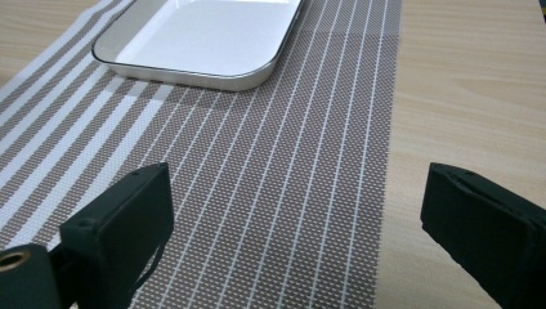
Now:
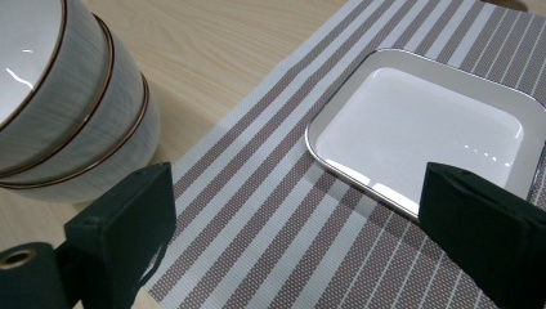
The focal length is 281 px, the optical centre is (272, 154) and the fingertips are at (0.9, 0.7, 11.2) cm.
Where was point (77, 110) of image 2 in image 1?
out of view
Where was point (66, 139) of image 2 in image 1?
out of view
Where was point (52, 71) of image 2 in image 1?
out of view
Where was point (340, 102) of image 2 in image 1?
[138, 20]
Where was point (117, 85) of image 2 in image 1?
out of view
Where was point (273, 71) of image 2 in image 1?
[78, 20]
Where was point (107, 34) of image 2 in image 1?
out of view
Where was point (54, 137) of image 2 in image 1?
out of view
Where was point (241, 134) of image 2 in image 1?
[42, 77]
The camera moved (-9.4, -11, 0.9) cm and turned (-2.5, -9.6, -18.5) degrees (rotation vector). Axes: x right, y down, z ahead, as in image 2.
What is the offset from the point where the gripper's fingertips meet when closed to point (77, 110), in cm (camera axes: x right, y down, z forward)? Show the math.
Match in image 1: out of view, so can't triangulate
Depth ≈ 14.1 cm
Right of the camera = (x - centre x) * depth / focal length = (77 - 272) * 14.1 / 281 = -9.8 cm
Down from the camera = (y - centre y) * depth / focal length = (110 - 154) * 14.1 / 281 = -2.2 cm
From the fingertips = (right, down, depth) - fingertips = (-9.8, -2.2, 14.1) - (0.9, 0.7, 11.2) = (-10.7, -2.9, 2.9) cm
Between the fingers? no
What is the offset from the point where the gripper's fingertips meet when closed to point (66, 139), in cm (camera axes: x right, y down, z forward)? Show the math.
Match in image 1: out of view, so can't triangulate
Depth ≈ 14.4 cm
Right of the camera ≈ -10.7 cm
Down from the camera ≈ -0.7 cm
From the fingertips = (right, down, depth) - fingertips = (-10.7, -0.7, 14.4) - (0.9, 0.7, 11.2) = (-11.6, -1.4, 3.2) cm
Between the fingers? no
